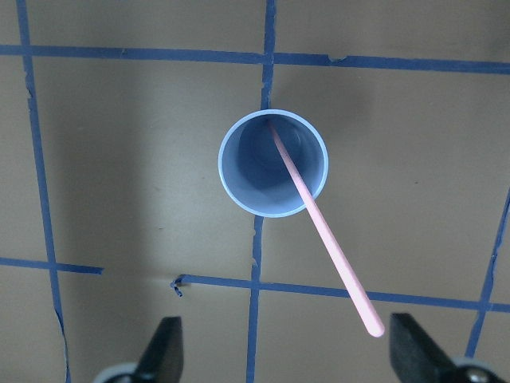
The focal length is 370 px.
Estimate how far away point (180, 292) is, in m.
0.426
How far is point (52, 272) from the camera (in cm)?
44.1
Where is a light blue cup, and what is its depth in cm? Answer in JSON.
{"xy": [253, 175], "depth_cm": 34.1}
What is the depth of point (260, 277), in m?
0.414
